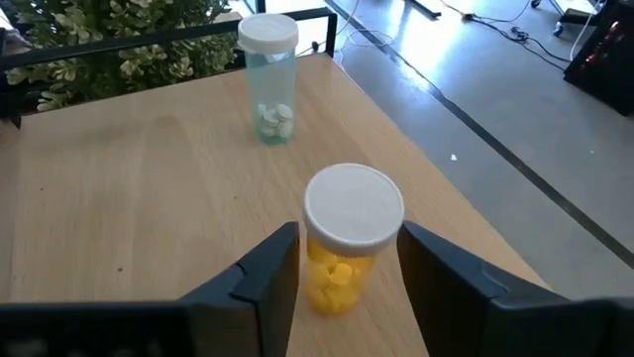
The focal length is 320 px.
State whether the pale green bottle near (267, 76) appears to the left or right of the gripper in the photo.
left
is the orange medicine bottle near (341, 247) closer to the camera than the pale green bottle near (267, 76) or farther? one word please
closer
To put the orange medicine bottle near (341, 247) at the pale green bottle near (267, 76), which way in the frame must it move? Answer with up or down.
up
